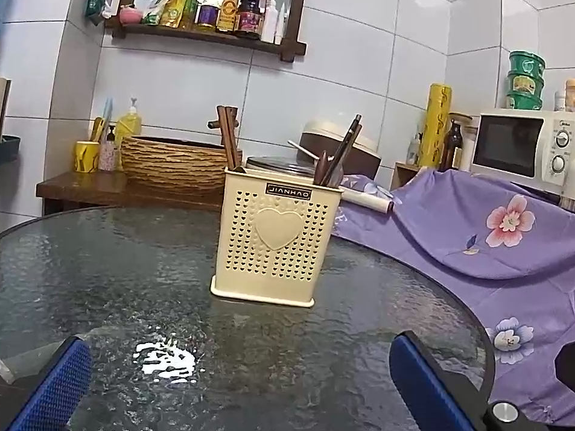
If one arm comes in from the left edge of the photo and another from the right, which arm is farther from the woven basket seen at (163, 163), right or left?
Right.
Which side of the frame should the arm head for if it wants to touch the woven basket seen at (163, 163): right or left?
Left.
